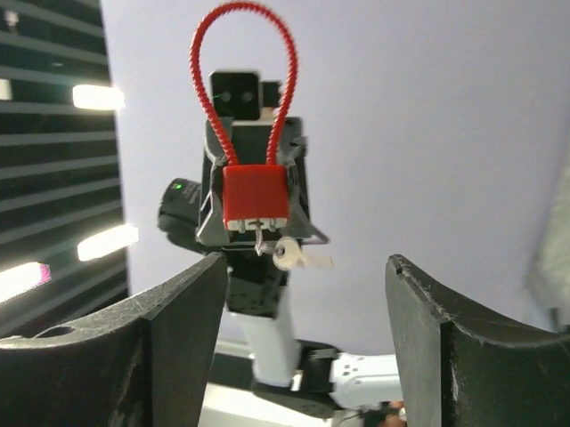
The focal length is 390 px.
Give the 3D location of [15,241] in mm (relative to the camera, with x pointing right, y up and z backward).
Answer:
(-1882, -197, -2889)

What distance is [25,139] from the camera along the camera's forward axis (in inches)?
112.23

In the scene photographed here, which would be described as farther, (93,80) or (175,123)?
(93,80)

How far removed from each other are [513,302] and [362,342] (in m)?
0.321

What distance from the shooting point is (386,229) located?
2.435 feet

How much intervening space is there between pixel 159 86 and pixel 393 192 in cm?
50.5

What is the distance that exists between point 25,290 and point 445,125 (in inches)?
128.29

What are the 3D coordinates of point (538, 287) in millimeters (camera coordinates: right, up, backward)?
(453, -133, -647)

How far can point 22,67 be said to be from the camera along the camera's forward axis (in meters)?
2.771

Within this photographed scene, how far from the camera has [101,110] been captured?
10.959 ft

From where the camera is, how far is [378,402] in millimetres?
521

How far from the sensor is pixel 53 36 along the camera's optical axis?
9.608 feet

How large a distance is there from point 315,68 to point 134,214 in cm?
52.1

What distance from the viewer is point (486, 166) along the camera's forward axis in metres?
0.652

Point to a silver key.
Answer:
[297, 257]

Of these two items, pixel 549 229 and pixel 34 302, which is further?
pixel 34 302

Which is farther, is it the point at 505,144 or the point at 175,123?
the point at 175,123

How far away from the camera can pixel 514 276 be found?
2.286 ft

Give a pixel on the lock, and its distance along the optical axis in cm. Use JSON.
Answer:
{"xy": [255, 195], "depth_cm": 20.0}
